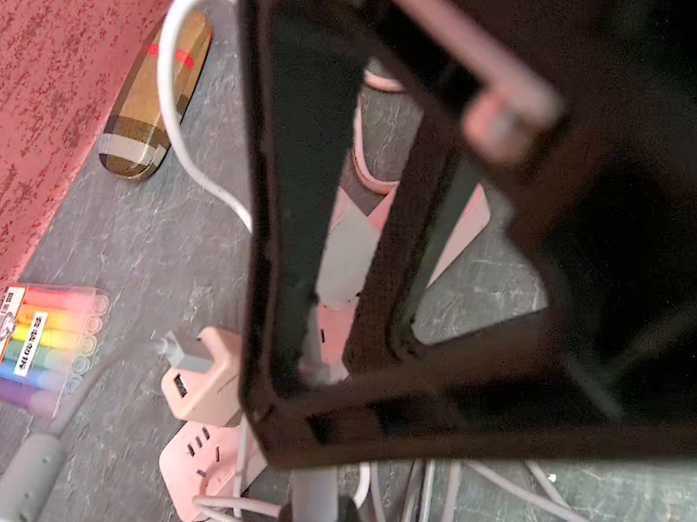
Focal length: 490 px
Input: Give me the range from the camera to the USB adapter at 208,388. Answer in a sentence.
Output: The distance between the lens and the USB adapter at 208,388 is 22.9cm.
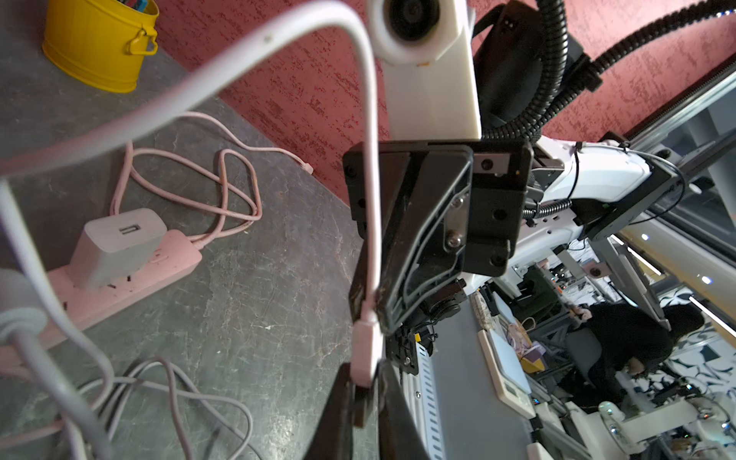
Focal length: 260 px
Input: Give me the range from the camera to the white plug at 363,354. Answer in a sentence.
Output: The distance between the lens and the white plug at 363,354 is 8.6cm.
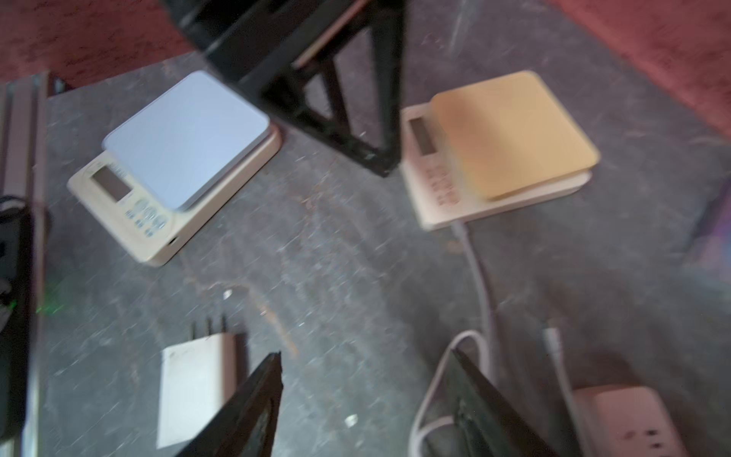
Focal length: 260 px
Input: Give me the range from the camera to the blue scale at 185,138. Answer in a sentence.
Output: The distance between the lens and the blue scale at 185,138 is 25.9cm.
